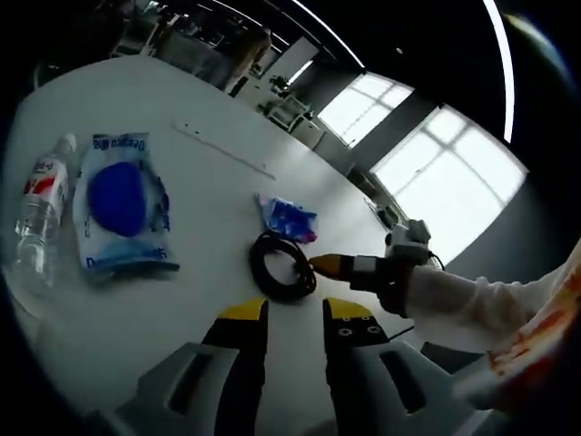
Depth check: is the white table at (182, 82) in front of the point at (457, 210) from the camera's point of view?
yep
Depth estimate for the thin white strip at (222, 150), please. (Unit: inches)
It's roughly 15.6 inches from the lens.
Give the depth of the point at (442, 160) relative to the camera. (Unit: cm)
Maybe 193.0 centimetres.
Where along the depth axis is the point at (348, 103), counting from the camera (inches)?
141.8 inches or so.
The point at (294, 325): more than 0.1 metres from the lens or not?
yep
